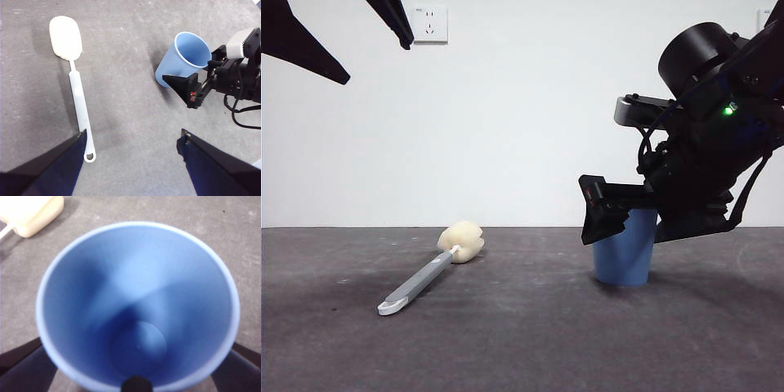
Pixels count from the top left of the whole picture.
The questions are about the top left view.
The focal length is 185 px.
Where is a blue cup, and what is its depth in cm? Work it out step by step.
Position in the image: (179, 61)
Edge pixels: (166, 53), (197, 71)
Size in the image = √((197 - 166)² + (71 - 53)²) = 36 px
Actual size ≈ 7.4 cm
Distance = focal length × actual size / size in the image = 185 × 7.4 / 36 = 38.0 cm
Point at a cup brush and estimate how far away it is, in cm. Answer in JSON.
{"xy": [80, 105], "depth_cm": 32.8}
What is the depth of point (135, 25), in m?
0.499
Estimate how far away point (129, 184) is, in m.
0.315
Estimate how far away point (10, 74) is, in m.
0.329
